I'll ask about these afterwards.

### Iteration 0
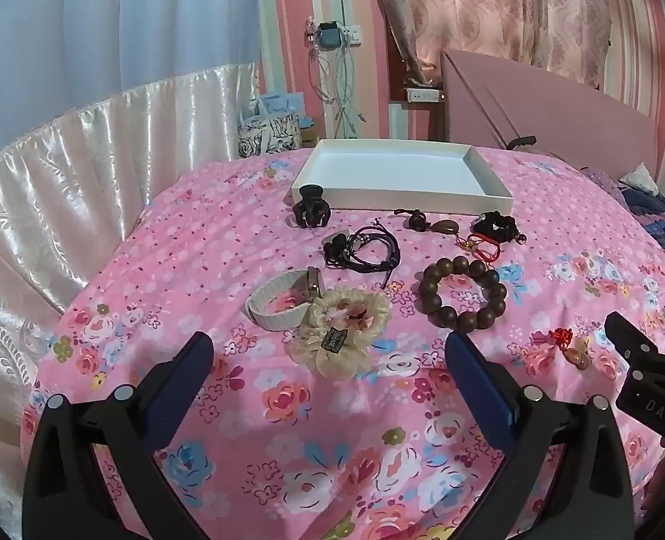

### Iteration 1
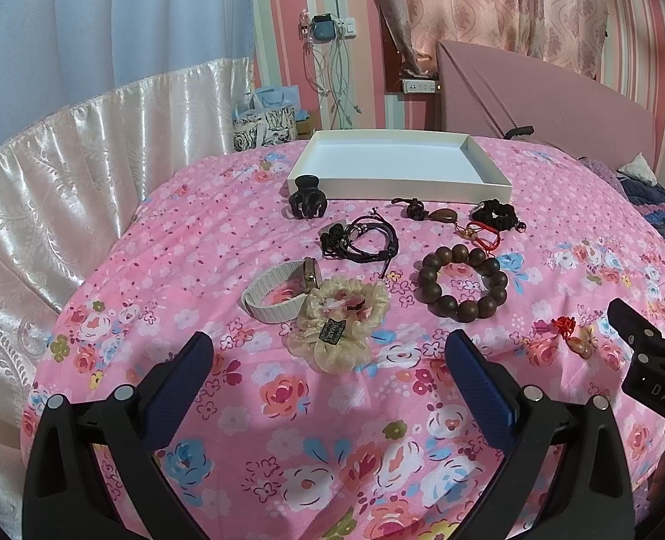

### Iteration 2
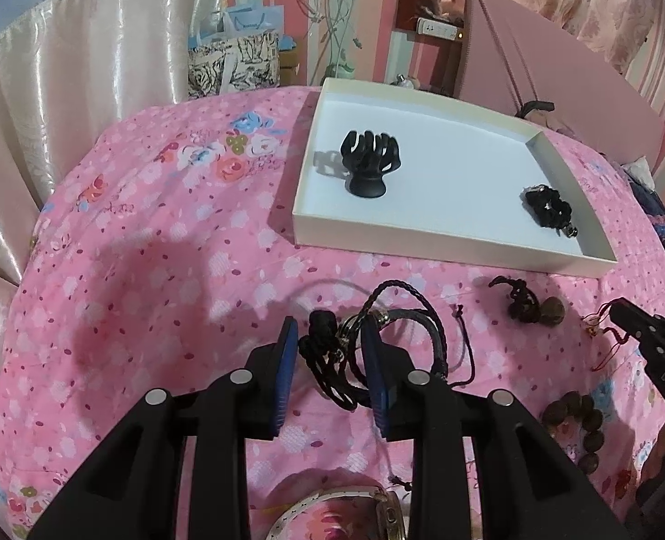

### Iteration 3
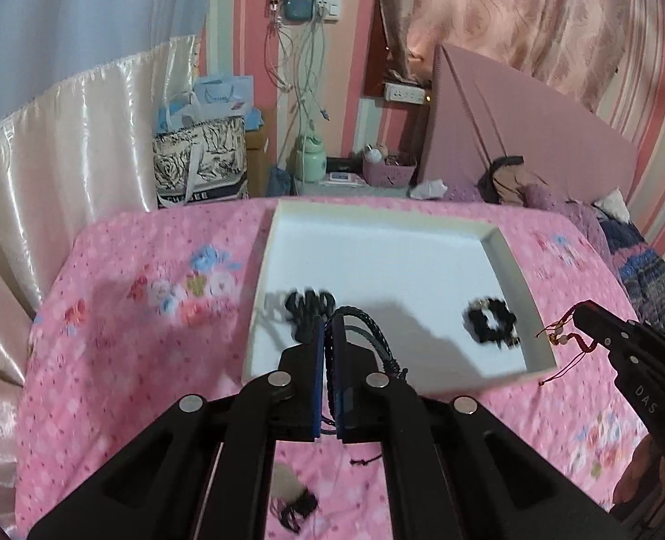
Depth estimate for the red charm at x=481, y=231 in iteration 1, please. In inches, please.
About 12.4 in from the camera.

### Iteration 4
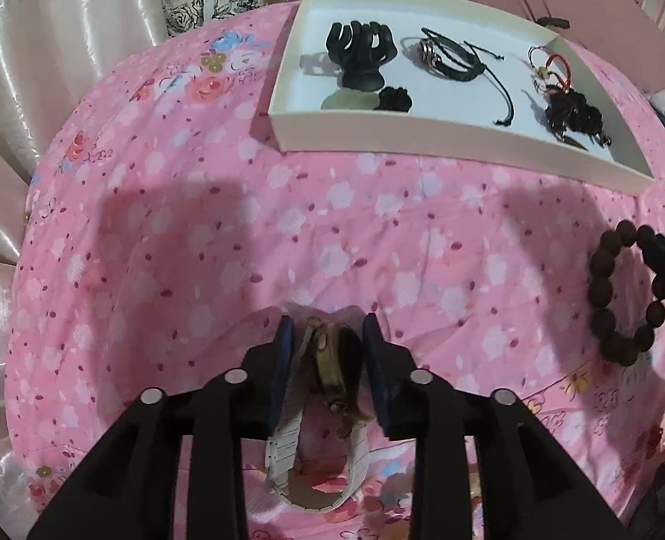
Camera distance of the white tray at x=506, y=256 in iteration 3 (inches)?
Estimated at 13.8 in.
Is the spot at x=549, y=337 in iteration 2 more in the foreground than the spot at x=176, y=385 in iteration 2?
Nope.
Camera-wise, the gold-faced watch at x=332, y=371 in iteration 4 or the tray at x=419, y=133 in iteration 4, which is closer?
The nearer one is the gold-faced watch.
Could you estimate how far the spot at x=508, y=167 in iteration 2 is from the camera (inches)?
Looks like 11.1 in.
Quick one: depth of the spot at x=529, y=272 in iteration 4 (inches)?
Its depth is about 5.2 in.
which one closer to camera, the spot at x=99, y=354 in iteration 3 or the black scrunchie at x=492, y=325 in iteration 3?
The spot at x=99, y=354 in iteration 3, by the look of it.
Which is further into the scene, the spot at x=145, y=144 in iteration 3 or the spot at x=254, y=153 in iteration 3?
the spot at x=254, y=153 in iteration 3
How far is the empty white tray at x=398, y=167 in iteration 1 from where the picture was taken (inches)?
18.1 in or so.
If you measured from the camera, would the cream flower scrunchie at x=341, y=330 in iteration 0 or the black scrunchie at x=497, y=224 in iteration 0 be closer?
Pretty sure it's the cream flower scrunchie.
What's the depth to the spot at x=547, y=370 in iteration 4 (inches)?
Maybe 4.5 in.
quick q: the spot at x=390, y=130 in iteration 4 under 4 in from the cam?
Nope.
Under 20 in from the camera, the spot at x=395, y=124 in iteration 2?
Yep.
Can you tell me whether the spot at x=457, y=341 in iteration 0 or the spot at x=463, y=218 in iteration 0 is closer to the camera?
Going with the spot at x=457, y=341 in iteration 0.
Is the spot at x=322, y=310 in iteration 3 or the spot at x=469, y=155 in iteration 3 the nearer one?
It's the spot at x=322, y=310 in iteration 3.
